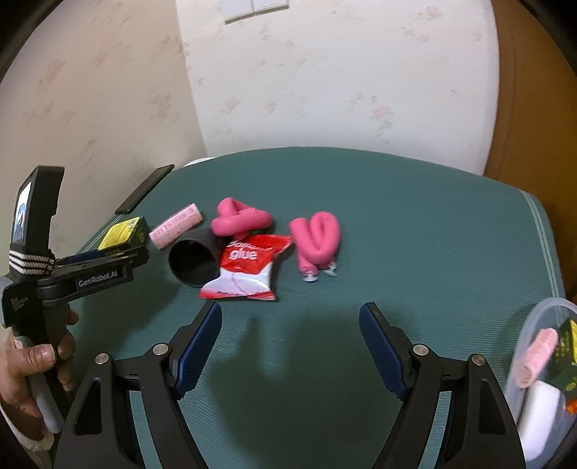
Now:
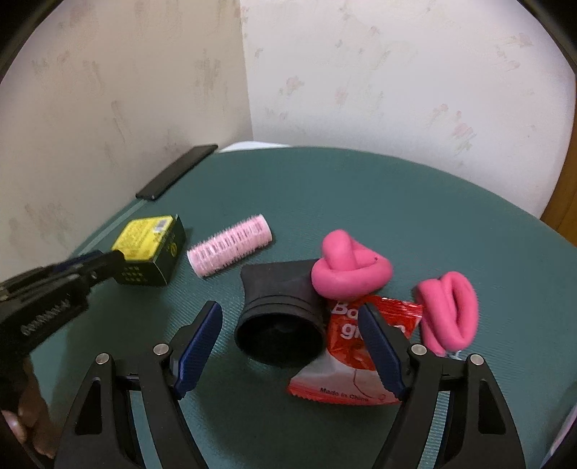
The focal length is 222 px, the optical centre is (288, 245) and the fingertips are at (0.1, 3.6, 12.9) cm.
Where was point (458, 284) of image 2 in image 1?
[323, 218]
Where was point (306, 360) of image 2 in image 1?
[211, 278]
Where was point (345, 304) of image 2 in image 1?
[235, 241]
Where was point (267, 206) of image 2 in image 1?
[204, 200]
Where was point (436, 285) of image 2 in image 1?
[300, 221]
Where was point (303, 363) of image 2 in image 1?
[209, 280]
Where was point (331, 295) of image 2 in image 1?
[221, 233]
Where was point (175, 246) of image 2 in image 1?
[142, 235]
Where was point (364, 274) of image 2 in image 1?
[240, 217]
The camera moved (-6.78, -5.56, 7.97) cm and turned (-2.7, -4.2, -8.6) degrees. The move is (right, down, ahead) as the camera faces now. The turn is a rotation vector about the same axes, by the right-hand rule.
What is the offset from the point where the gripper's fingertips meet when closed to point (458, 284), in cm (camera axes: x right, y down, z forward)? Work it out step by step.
In image 1: (323, 218)
Lens distortion: too large to triangulate
Estimated depth ~ 12.0 cm
Right of the camera ~ 11.9 cm
Down from the camera ~ 2.7 cm
From the fingertips = (right, down, depth) - fingertips = (11.9, 2.7, 12.0) - (0.1, 3.6, 12.9) = (11.8, -0.9, -0.9) cm
Between the fingers? no
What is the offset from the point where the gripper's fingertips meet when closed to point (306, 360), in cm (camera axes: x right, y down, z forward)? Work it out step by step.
In image 1: (211, 278)
Lens distortion: too large to triangulate
Estimated depth ~ 11.8 cm
Right of the camera ~ 1.1 cm
Down from the camera ~ 6.8 cm
From the fingertips = (right, down, depth) - fingertips = (1.1, 6.8, 11.8) - (0.1, 3.6, 12.9) = (1.0, 3.2, -1.1) cm
Between the fingers? no
